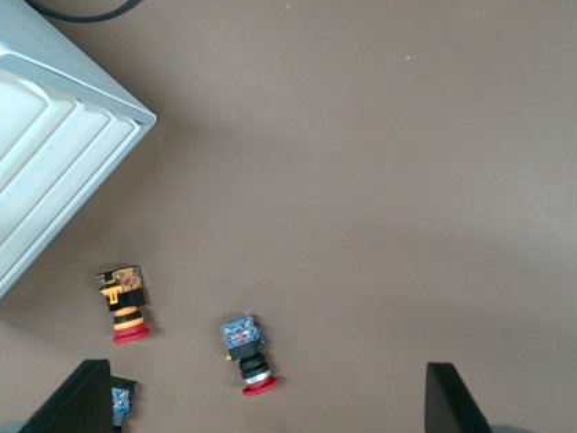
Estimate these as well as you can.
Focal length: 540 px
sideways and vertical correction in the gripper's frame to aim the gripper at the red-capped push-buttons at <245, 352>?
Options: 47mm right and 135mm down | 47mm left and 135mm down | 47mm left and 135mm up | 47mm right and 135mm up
47mm left and 135mm down
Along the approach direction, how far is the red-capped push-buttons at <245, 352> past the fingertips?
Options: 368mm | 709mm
368mm
